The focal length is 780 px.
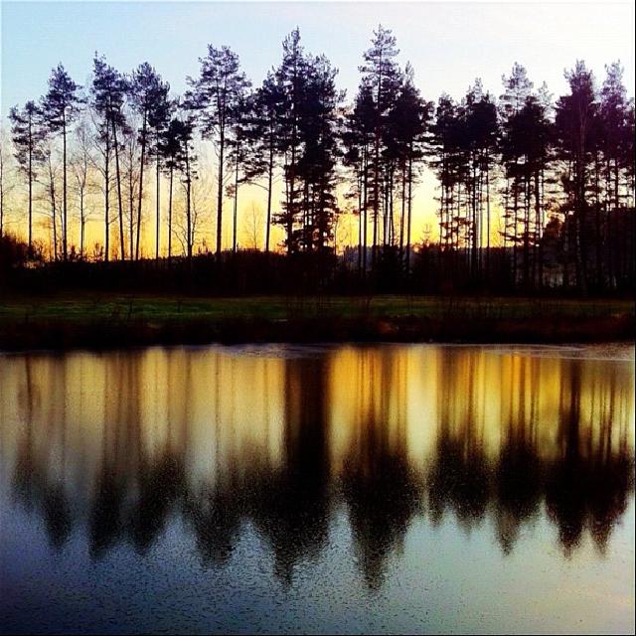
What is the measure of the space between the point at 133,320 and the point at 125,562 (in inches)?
811

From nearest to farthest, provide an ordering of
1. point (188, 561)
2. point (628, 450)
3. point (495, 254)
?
1. point (188, 561)
2. point (628, 450)
3. point (495, 254)

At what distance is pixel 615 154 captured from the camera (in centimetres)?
4566

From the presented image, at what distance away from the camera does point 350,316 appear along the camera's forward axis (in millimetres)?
28656

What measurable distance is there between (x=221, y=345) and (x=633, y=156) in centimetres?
2987

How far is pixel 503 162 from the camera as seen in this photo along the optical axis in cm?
5078

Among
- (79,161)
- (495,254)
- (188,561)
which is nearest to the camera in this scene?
(188,561)

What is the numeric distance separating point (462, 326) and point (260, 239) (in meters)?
25.3

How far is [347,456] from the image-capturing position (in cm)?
1002

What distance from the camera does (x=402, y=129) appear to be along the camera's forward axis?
47656 mm

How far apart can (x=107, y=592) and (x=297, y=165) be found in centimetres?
4103

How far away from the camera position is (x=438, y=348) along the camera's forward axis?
23172 millimetres

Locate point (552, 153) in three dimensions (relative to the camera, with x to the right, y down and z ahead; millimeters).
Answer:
(14394, -10116, 47906)

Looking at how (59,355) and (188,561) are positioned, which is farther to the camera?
(59,355)

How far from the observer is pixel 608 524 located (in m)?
7.11

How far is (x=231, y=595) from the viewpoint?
5.83m

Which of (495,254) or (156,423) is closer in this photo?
(156,423)

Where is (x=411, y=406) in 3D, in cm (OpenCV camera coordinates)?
(163, 154, 1352)

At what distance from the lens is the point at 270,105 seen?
148 ft

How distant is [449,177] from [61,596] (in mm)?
47593

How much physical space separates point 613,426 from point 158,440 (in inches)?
241

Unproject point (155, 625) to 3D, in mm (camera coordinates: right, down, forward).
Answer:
(-1123, 2126, 5383)

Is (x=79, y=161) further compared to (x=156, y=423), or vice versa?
(x=79, y=161)
